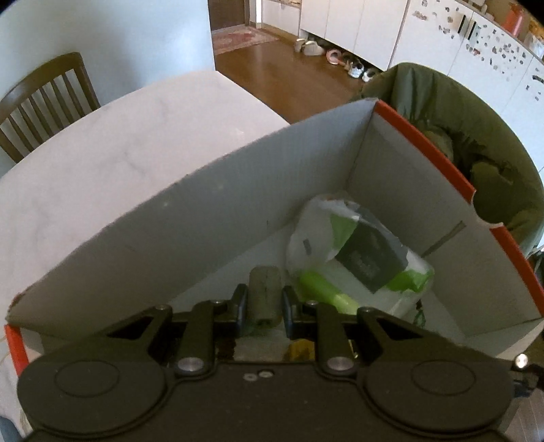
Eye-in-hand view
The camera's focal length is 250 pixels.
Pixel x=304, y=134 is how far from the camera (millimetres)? It's 130 mm away.
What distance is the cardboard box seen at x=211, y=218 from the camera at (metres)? It's 0.137 m away.
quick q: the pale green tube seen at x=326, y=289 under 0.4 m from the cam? Yes.
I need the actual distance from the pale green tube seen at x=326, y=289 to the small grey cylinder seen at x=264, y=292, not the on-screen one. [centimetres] I get 5.1 cm.
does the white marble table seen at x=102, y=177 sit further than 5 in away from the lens Yes.
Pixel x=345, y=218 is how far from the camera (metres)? It's 0.158 m away.
